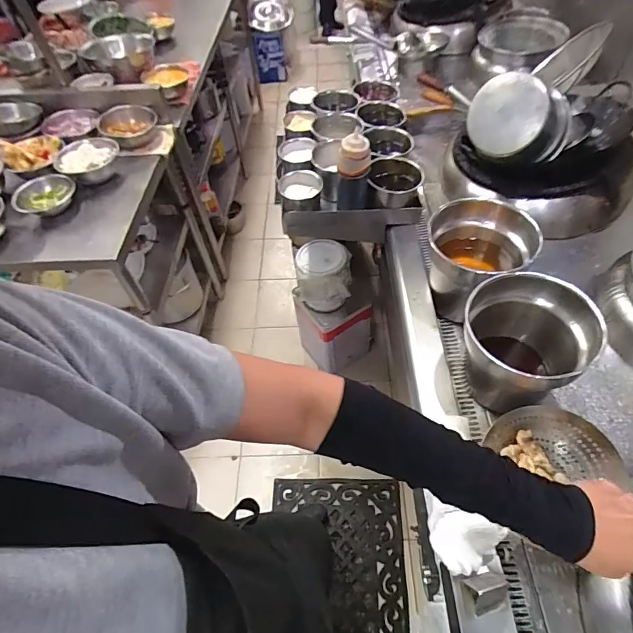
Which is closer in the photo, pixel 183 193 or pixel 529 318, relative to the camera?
pixel 529 318

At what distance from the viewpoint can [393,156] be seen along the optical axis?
119.5 centimetres

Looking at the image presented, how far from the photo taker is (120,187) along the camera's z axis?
121.2cm

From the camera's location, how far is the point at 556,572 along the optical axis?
68.9cm

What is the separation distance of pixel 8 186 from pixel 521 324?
140.0 cm

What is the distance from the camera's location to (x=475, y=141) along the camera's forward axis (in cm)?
102.0

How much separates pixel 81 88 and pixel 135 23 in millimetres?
606

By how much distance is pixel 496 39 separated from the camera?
169.1 cm

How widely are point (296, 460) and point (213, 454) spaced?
31.7cm

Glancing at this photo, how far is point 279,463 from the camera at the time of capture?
5.083 feet

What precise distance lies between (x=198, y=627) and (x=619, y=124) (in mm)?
1381

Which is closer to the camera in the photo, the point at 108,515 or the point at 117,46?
the point at 108,515

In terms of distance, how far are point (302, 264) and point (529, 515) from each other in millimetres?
1122

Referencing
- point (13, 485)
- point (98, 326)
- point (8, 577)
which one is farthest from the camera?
point (98, 326)

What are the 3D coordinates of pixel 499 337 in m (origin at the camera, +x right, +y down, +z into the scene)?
(0.426, 0.048, 0.935)

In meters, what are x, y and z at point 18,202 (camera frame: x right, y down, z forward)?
(-0.778, -0.298, 1.098)

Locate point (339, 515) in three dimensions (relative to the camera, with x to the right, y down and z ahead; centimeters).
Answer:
(8.1, 69.5, 141.3)

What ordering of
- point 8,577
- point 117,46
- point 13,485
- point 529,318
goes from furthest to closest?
point 117,46 → point 529,318 → point 13,485 → point 8,577

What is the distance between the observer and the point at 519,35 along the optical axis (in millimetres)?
1577

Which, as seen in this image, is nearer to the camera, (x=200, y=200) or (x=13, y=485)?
(x=13, y=485)

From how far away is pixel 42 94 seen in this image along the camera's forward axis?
1.316 metres

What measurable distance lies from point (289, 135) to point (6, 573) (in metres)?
1.260

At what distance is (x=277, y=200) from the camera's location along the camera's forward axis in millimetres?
2597
